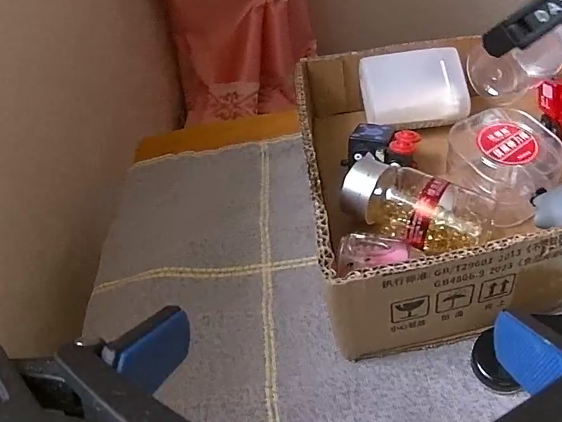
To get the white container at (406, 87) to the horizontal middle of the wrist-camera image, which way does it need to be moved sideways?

left

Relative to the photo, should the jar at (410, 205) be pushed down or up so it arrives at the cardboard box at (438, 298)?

down

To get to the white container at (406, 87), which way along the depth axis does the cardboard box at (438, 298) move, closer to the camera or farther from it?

farther

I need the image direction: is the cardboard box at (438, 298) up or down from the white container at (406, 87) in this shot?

down

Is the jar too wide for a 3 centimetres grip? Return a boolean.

true

